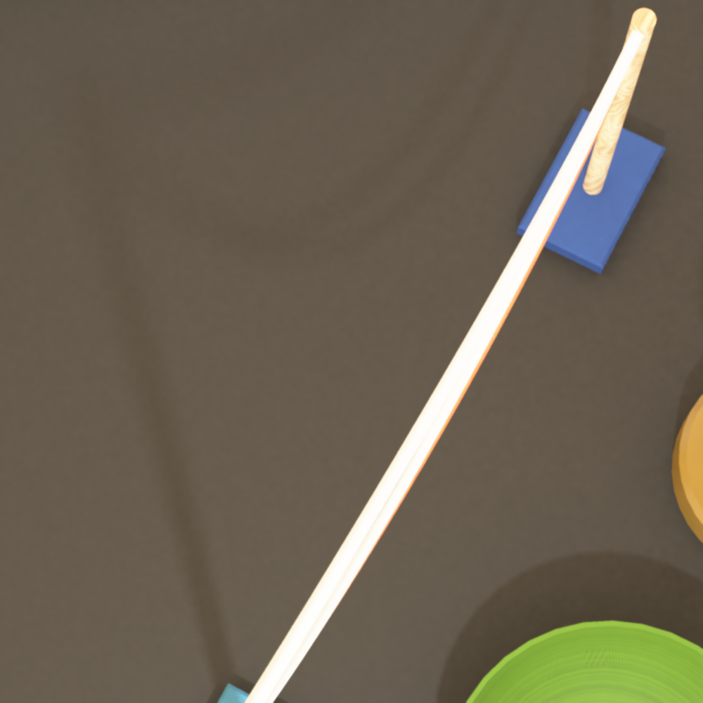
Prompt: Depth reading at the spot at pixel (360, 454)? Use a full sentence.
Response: The spot at pixel (360, 454) appears at a camera distance of 44.9 in.

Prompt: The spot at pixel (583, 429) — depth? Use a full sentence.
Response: The z-distance from the camera to the spot at pixel (583, 429) is 45.1 in.

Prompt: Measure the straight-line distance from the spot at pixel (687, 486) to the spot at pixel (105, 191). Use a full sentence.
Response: Taking depth into account, the spot at pixel (687, 486) and the spot at pixel (105, 191) are 16.8 in apart.

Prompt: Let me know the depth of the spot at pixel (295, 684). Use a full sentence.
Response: The spot at pixel (295, 684) appears at a camera distance of 43.2 in.

